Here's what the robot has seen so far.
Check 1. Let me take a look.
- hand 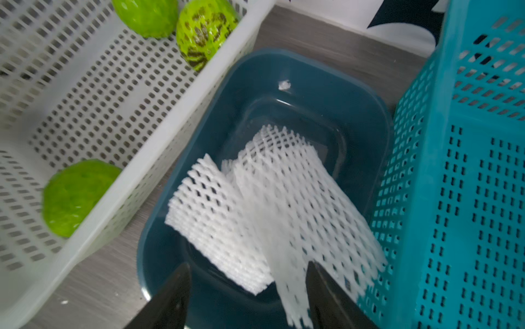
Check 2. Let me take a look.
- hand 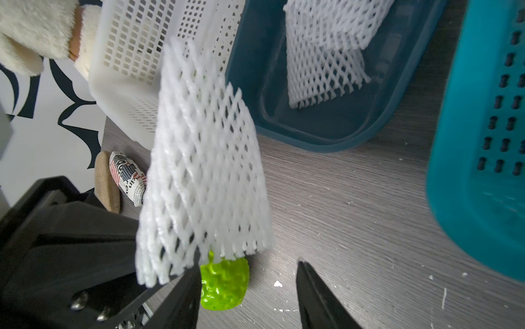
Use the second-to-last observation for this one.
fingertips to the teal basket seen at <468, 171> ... 27 centimetres.
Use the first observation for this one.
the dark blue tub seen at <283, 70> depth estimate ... 19 centimetres.
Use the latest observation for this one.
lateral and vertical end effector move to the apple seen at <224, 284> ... Left 3 centimetres, then down 11 centimetres.
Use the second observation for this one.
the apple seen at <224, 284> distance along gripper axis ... 6 centimetres.
